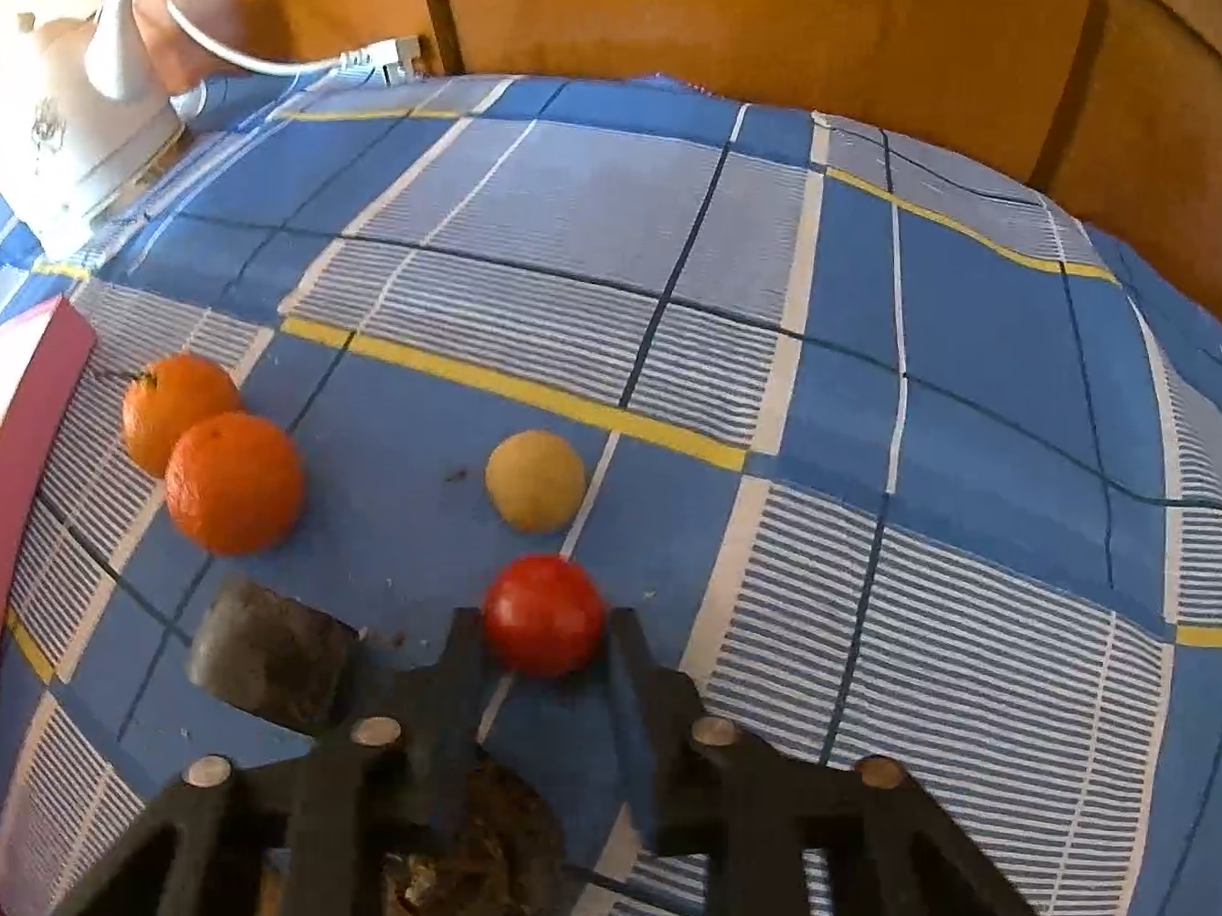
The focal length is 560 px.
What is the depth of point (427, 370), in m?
0.17
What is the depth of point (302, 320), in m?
0.19
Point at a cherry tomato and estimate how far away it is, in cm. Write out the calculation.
Location: (542, 605)
Edge pixels: (543, 554), (543, 676)
Size in pixels = 676 - 554 = 122 px
True size ≈ 2.6 cm
Distance from the camera = focal length · true size / size in pixels = 560 · 2.6 / 122 = 11.9 cm
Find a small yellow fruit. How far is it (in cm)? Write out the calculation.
Location: (532, 473)
Edge pixels: (514, 435), (559, 527)
Size in pixels = √((559 - 514)² + (527 - 435)²) = 102 px
True size ≈ 2.4 cm
Distance from the camera = focal length · true size / size in pixels = 560 · 2.4 / 102 = 13.2 cm
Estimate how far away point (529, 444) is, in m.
0.13
